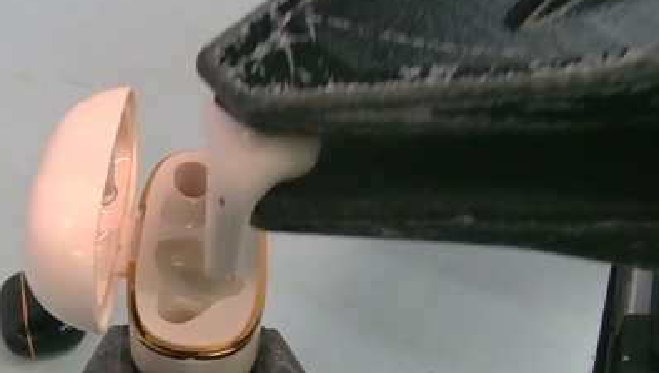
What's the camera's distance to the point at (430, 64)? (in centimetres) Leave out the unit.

8.4

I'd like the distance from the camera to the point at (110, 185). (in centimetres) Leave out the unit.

11.0

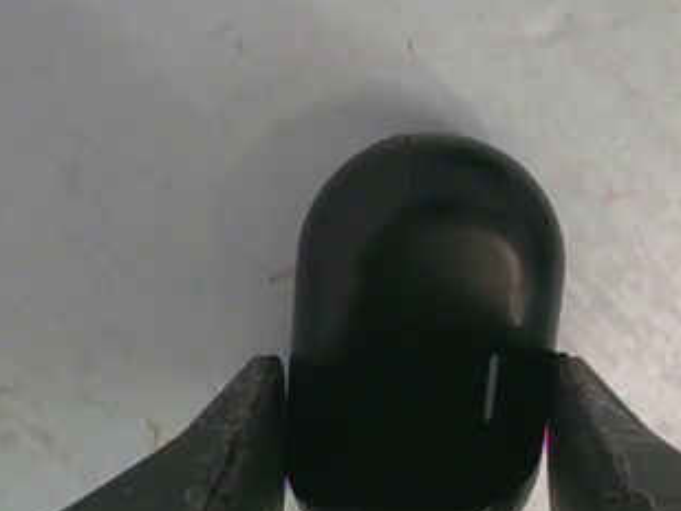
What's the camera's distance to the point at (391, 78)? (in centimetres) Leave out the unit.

14.7

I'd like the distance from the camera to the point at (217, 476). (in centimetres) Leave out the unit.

9.7

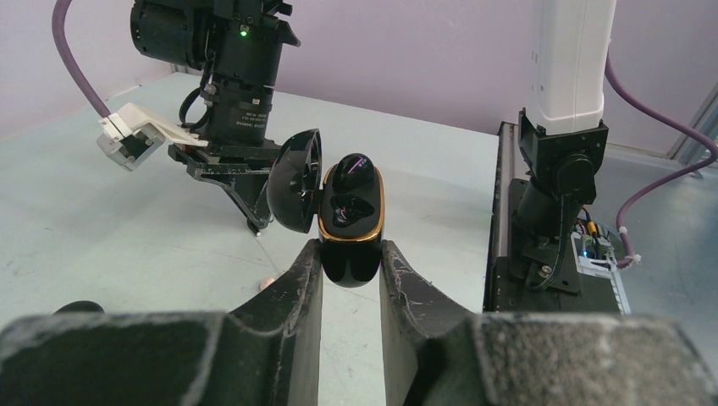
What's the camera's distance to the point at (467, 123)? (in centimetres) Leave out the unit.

72.0

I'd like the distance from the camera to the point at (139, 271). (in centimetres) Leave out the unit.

36.1

